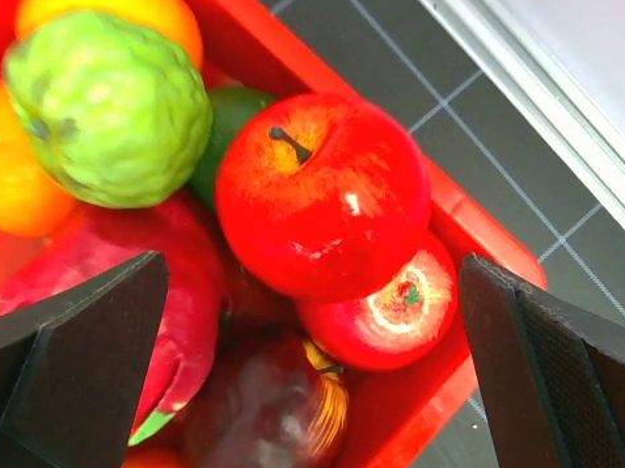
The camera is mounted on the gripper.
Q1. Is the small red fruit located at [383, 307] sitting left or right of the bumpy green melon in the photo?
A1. right

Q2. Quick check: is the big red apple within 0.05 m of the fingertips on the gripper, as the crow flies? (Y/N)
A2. Y

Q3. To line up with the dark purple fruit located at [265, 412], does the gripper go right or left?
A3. left

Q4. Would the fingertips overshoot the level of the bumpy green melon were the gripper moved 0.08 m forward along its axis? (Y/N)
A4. Y

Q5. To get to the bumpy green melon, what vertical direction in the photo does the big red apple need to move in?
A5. up

